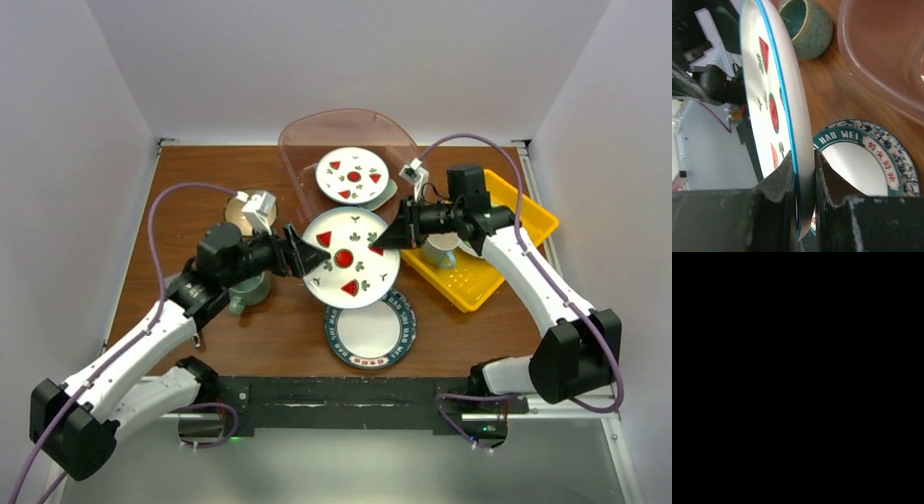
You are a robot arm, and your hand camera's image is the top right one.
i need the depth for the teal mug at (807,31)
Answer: 36.6 centimetres.
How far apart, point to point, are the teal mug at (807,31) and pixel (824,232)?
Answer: 36.5 centimetres.
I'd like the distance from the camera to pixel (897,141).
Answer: 28.4 centimetres.
